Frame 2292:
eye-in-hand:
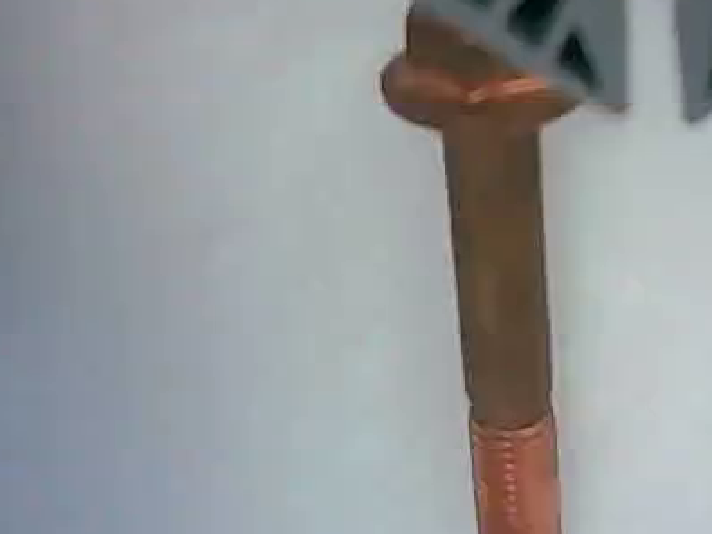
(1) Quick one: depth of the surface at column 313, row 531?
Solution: 158 mm
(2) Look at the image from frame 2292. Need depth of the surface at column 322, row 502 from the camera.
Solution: 160 mm
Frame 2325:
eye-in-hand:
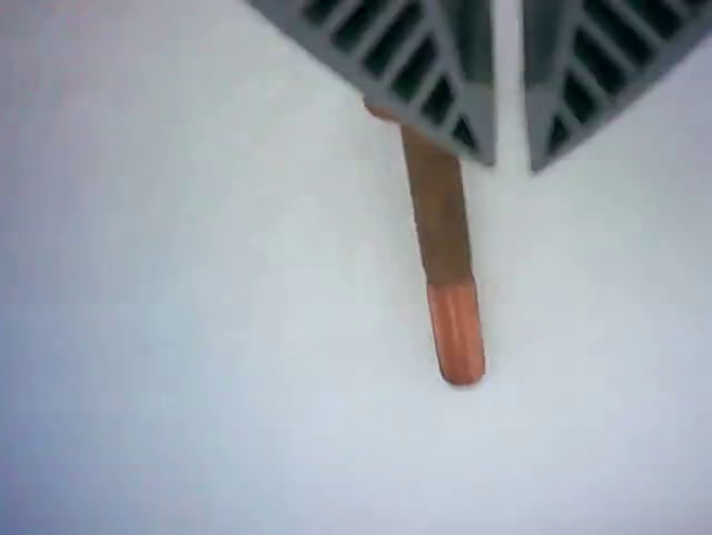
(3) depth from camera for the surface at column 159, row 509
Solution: 176 mm
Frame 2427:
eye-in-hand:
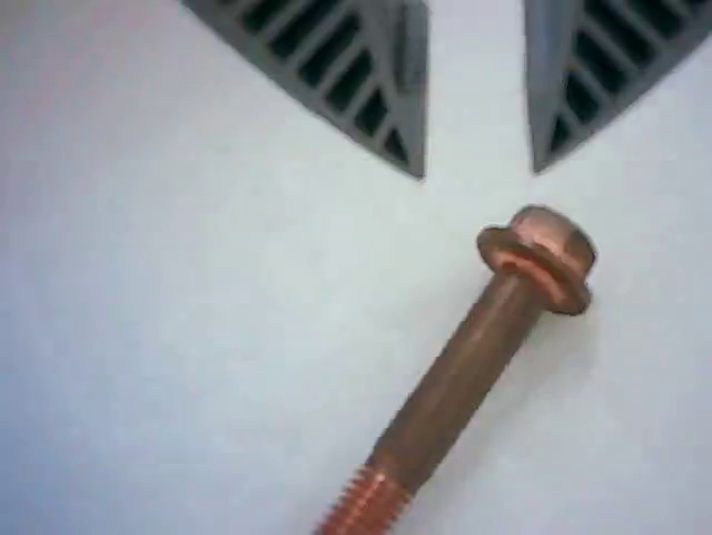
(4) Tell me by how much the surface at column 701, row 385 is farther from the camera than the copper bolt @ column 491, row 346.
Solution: 35 mm
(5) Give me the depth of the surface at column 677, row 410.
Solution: 224 mm
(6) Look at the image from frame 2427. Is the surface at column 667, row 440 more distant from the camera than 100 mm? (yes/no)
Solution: yes
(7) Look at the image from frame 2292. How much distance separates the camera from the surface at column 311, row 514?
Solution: 159 mm
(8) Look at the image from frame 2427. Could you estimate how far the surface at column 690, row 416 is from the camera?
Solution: 226 mm
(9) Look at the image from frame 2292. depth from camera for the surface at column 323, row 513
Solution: 159 mm
